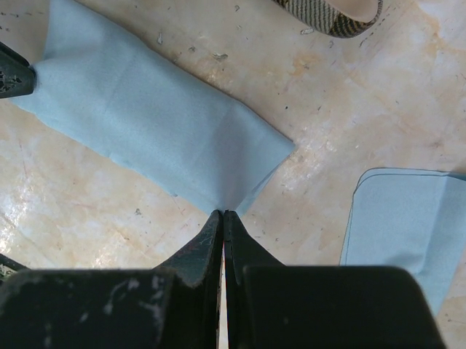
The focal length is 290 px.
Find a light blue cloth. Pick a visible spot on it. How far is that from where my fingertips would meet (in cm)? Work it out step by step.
Where the fingertips would meet: at (225, 215), depth: about 14.9 cm
Light blue cloth: at (107, 91), depth: about 13.3 cm
Ahead = object depth - fingertip depth = 13.3 - 14.9 = -1.6 cm
Right of the fingertips: about -5.5 cm
Down from the fingertips: about -6.1 cm
Straight-line distance = sqrt(ahead^2 + right^2 + down^2) = sqrt((-1.6)^2 + (-5.5)^2 + (-6.1)^2) = 8.4 cm
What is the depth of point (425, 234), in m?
0.166
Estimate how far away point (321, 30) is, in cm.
9.1
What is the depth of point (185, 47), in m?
0.141
